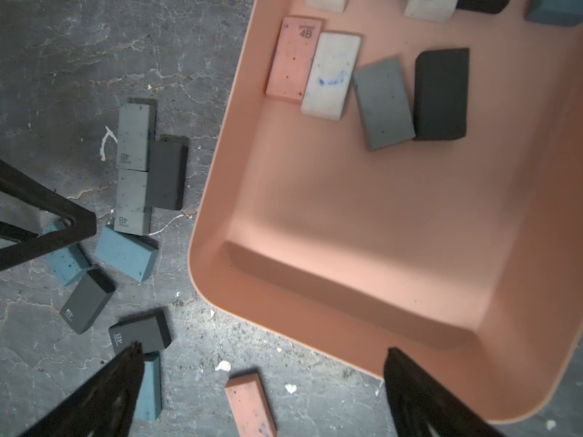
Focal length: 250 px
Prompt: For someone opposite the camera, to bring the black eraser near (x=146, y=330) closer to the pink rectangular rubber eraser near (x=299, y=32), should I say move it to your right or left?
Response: Left.

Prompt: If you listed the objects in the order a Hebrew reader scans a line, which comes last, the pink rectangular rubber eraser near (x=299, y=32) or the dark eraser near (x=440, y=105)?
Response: The pink rectangular rubber eraser.

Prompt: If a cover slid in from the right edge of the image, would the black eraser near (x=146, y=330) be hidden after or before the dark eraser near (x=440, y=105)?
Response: After.

